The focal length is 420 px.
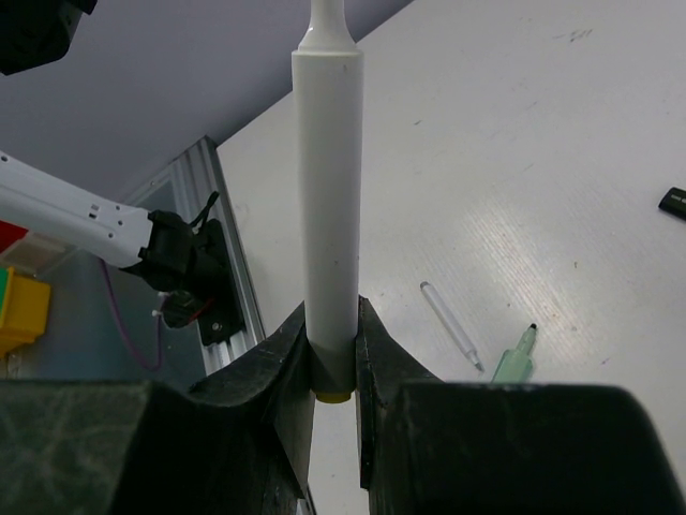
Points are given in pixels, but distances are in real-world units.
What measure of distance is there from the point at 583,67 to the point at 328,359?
53.5cm

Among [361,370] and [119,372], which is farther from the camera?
[119,372]

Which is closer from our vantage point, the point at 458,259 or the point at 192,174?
the point at 458,259

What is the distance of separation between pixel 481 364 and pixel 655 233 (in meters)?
0.206

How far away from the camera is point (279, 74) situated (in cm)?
73.3

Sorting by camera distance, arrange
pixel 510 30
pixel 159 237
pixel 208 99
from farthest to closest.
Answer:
pixel 208 99
pixel 510 30
pixel 159 237

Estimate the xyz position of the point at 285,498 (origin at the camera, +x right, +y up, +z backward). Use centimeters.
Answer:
(-1.3, -4.8, -8.3)

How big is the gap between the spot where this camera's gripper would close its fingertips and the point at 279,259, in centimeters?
45.6

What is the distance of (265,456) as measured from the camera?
0.058 metres

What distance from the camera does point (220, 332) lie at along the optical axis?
0.577m

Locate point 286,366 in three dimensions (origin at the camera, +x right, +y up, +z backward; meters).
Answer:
(-0.013, -0.023, -0.088)

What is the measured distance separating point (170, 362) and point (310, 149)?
0.612 meters

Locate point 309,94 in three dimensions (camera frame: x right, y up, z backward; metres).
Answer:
(-0.008, 0.030, -0.078)

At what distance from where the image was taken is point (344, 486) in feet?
1.445

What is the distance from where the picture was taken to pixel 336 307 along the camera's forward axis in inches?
3.99

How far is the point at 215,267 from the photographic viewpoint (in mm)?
595

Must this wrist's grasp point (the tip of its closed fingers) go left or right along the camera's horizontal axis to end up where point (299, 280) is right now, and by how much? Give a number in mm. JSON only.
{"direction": "left", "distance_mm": 63}

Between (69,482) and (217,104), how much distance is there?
0.790 meters

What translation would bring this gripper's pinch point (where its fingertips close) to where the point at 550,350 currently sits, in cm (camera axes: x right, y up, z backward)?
(19.6, -7.2, -25.0)

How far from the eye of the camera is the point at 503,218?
0.468 metres

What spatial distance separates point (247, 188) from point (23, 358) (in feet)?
1.824

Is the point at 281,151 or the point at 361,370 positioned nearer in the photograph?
the point at 361,370

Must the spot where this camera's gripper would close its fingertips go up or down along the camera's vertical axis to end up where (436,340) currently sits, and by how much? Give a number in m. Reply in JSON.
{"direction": "down", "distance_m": 0.073}

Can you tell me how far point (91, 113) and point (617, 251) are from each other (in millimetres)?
761

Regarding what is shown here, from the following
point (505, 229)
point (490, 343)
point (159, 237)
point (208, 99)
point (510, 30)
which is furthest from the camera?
point (208, 99)

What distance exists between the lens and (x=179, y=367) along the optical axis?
1.965ft

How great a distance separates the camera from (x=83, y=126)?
0.682 m
